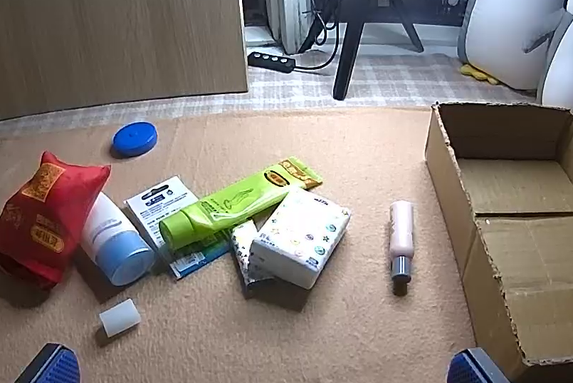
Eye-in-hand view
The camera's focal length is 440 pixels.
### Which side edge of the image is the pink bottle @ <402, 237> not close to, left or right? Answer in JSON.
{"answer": "left"}

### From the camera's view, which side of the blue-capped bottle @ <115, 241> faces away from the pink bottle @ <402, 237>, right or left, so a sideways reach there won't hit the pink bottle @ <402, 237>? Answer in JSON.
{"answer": "left"}

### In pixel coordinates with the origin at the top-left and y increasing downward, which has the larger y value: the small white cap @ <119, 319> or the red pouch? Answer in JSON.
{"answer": "the small white cap"}

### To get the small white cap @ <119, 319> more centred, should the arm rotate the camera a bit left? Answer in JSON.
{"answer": "yes"}

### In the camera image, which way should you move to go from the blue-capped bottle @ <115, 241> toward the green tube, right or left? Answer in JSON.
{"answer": "right"}

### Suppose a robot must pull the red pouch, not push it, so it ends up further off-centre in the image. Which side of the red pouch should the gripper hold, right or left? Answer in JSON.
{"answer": "left"}

